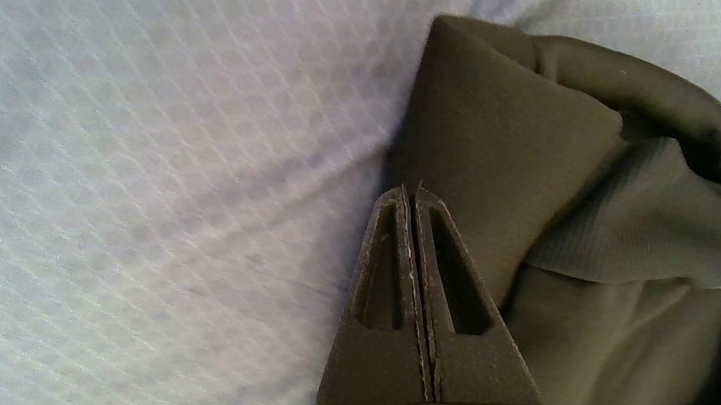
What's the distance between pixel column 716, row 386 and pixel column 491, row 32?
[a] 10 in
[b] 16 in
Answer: a
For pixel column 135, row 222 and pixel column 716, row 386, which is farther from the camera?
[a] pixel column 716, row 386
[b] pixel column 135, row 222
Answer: a
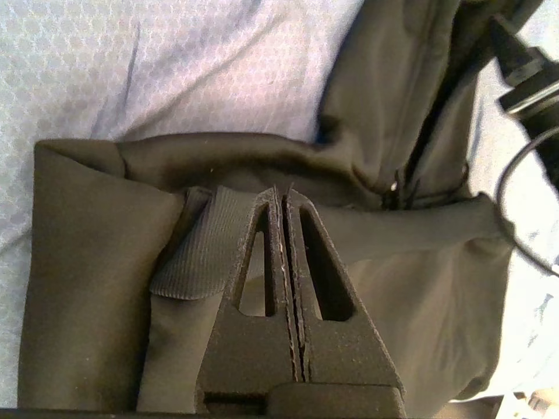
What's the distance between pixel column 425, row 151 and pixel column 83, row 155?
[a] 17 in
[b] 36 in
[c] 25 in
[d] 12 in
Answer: d
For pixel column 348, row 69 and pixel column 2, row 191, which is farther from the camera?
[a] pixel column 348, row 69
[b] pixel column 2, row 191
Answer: a
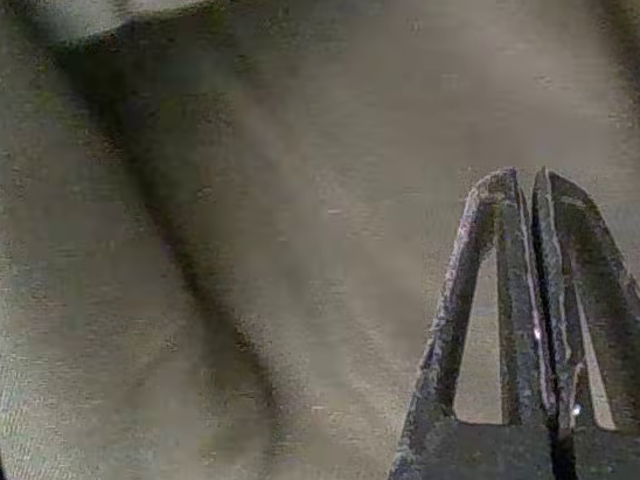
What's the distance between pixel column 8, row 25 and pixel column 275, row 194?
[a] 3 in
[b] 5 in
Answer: a
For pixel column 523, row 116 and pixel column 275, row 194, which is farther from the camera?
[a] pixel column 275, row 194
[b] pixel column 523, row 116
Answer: a
